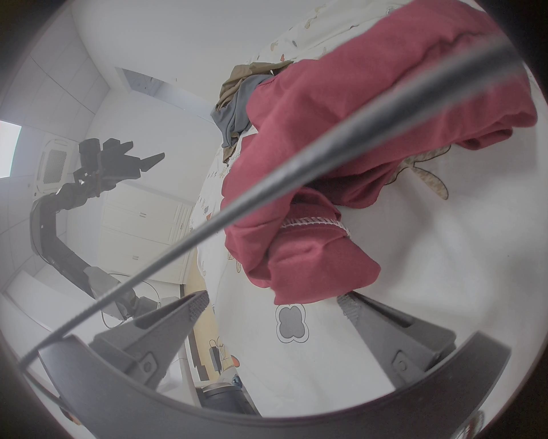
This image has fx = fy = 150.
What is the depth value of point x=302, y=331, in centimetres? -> 12.0
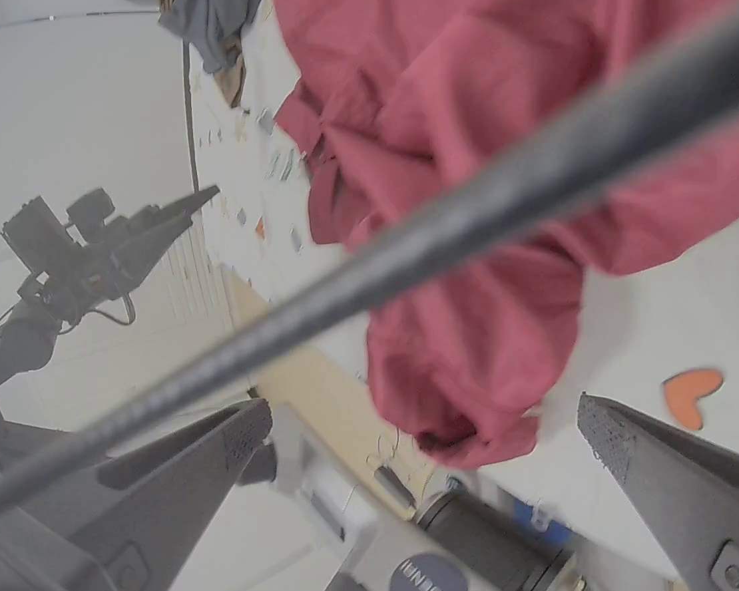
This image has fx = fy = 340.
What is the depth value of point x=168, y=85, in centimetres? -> 244.2
